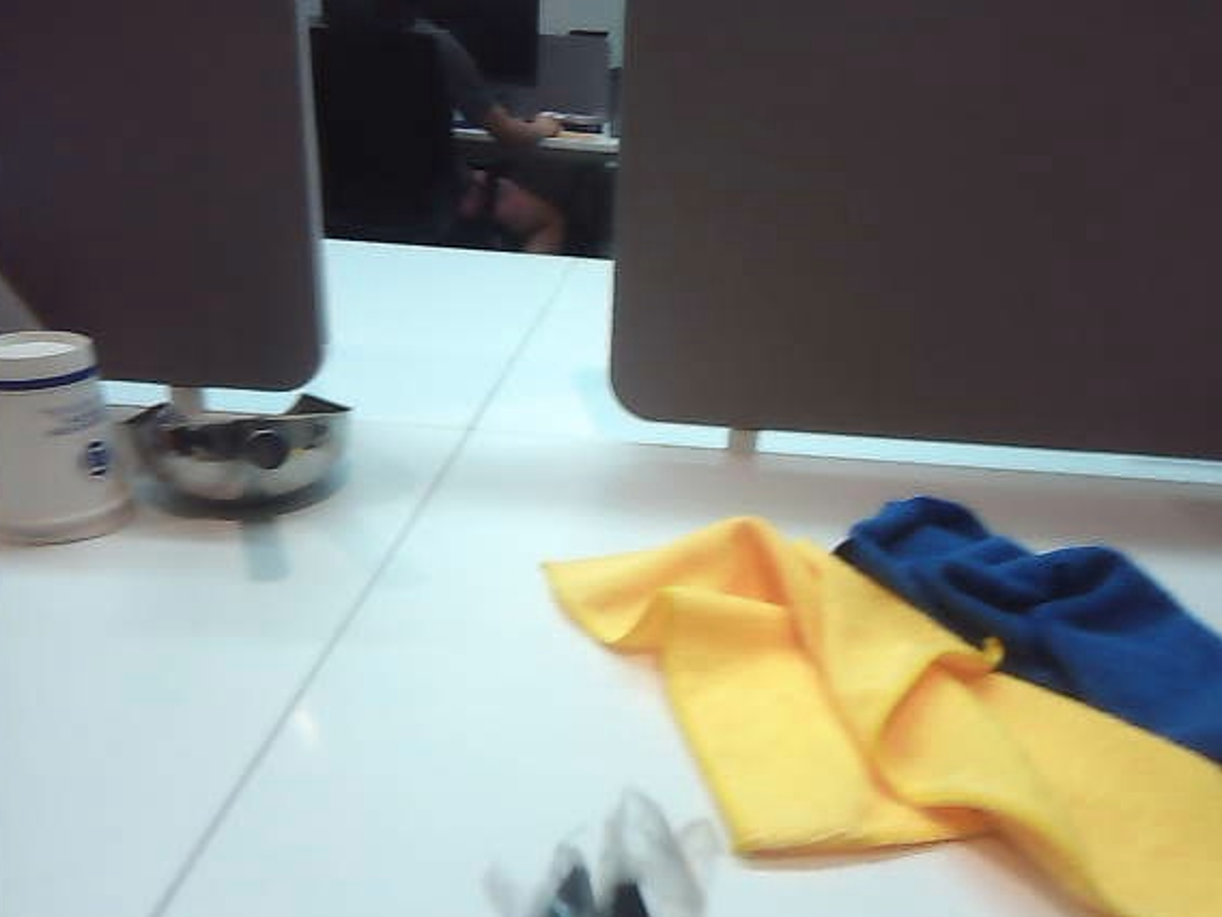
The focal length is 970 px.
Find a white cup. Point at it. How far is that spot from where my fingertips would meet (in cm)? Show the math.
Where the fingertips would meet: pixel (596, 910), depth ≈ 9.5 cm
White cup: pixel (50, 438), depth ≈ 50.1 cm
Forward = object depth − fingertip depth = 50.1 − 9.5 = 40.6 cm
Right of the fingertips ≈ -31.8 cm
Down from the fingertips ≈ -7.9 cm
Distance = √(forward² + right² + down²) = √(40.6² + (-31.8)² + (-7.9)²) = 52.2 cm
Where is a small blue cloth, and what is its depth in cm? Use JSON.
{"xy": [1061, 614], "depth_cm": 46.6}
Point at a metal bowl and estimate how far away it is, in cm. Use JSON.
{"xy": [235, 453], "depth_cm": 54.5}
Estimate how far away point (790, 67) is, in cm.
59.8
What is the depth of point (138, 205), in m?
0.623
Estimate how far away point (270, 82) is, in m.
0.594
